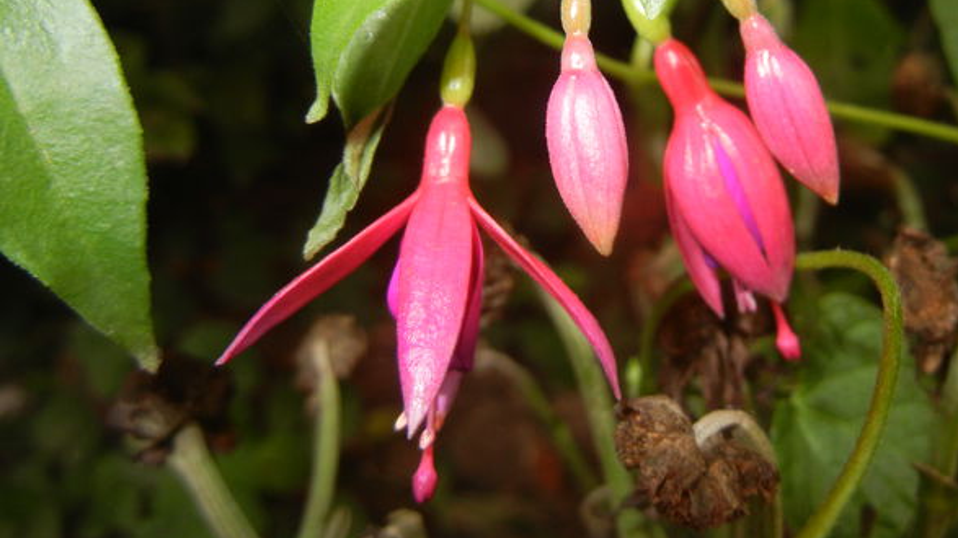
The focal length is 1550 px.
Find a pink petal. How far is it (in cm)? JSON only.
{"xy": [433, 294], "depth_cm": 14.8}
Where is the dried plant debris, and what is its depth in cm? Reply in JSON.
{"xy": [687, 467], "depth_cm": 15.7}
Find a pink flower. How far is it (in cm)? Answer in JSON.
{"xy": [431, 287], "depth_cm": 14.8}
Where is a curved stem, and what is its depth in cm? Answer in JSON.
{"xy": [319, 471], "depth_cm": 19.8}
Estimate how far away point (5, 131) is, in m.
0.148
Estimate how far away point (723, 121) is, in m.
0.157
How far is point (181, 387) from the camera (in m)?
0.182
